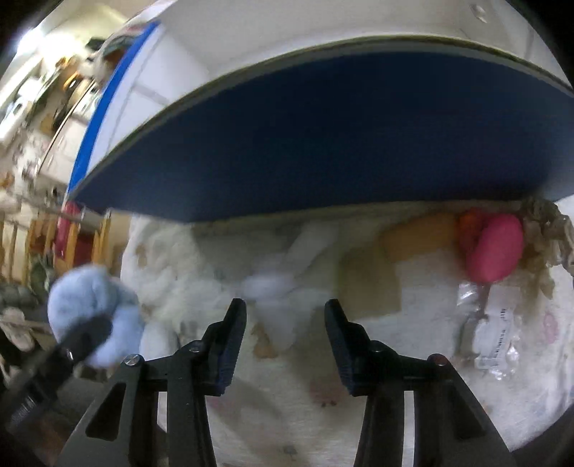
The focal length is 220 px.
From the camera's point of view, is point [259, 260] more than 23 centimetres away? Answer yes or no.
no
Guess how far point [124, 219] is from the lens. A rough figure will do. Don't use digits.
one hundred twenty-four centimetres
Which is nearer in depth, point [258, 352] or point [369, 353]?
point [369, 353]
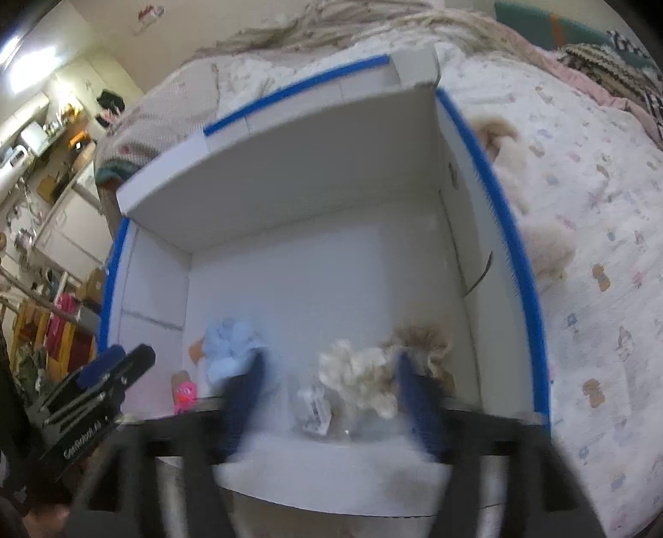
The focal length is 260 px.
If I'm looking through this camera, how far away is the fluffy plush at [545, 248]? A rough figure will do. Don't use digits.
fifteen centimetres
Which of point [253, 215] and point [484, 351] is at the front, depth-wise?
point [484, 351]
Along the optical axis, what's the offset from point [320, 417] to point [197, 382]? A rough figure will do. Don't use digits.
three centimetres
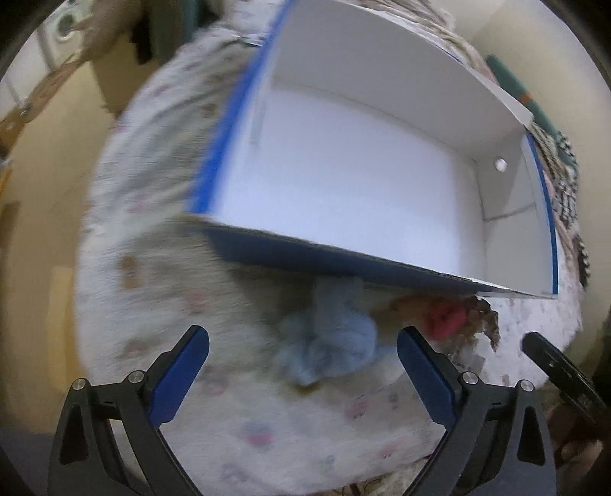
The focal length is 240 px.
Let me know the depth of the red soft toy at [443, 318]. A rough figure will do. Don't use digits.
twenty-one centimetres
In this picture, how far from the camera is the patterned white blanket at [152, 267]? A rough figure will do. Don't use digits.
sixteen centimetres
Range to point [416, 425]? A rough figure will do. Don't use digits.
nineteen centimetres
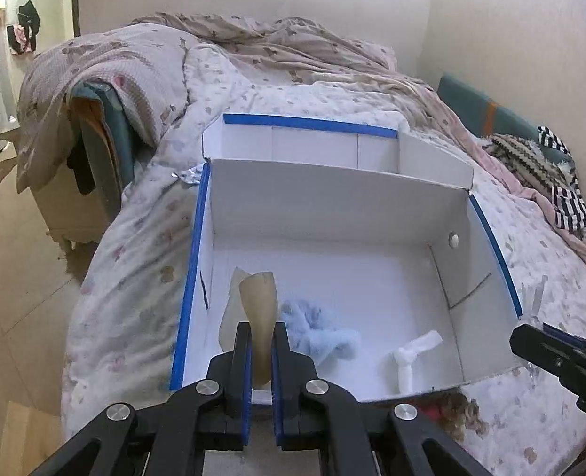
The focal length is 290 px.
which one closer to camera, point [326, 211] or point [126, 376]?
point [126, 376]
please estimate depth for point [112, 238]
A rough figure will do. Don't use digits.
thirty-six centimetres
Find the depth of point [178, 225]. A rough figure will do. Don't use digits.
forty-one centimetres
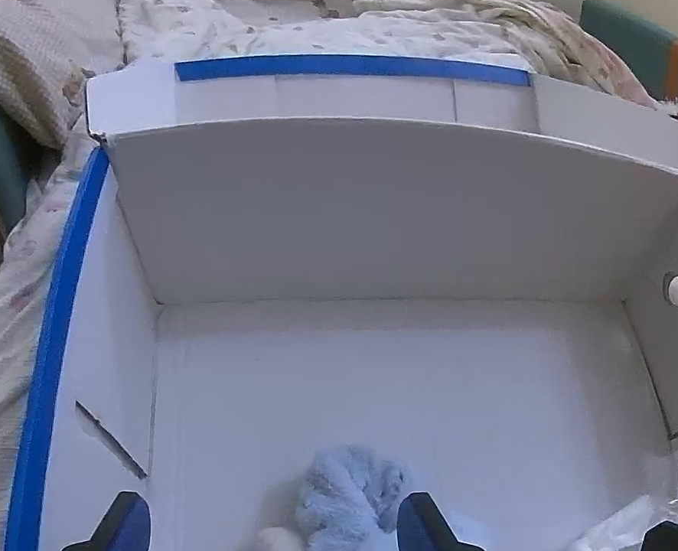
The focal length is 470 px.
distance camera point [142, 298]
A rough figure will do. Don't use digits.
twenty-three centimetres
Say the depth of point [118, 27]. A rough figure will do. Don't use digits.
sixty-nine centimetres
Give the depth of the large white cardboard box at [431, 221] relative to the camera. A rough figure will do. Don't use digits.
twenty-four centimetres
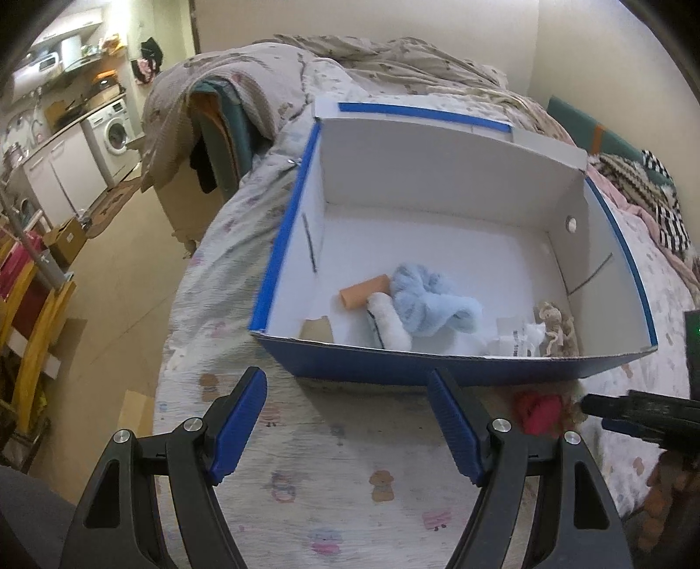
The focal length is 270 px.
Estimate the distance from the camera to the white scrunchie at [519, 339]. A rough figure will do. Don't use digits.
twenty-one centimetres
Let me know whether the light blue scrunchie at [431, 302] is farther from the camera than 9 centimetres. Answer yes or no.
yes
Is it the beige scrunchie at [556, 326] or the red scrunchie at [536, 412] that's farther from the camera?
the beige scrunchie
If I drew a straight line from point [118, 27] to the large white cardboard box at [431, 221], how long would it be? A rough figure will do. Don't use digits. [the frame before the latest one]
seventy-four centimetres
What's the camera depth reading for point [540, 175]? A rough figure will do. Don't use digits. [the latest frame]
twenty-three centimetres
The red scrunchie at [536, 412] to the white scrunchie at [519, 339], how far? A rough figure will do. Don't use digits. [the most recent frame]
seven centimetres
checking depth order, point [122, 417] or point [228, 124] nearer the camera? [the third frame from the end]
point [122, 417]
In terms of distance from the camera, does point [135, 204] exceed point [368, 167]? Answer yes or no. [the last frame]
yes
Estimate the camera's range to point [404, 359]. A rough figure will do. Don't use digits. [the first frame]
seven centimetres
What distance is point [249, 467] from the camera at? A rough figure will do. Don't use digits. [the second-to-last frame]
twenty-one centimetres
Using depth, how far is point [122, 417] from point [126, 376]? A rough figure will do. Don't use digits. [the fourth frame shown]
twenty-five centimetres
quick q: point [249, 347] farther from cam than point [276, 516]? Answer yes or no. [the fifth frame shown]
yes
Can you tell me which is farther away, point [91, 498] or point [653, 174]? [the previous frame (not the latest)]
point [653, 174]
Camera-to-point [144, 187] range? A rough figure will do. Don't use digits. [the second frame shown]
twenty-six centimetres
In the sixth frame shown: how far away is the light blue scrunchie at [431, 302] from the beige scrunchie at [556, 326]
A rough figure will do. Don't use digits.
sixteen centimetres
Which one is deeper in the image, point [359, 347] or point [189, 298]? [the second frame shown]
point [189, 298]
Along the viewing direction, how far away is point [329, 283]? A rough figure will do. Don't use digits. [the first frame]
thirteen centimetres
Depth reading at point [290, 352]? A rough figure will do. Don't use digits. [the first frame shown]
thirteen centimetres
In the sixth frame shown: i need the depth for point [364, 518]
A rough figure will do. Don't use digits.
sixteen centimetres
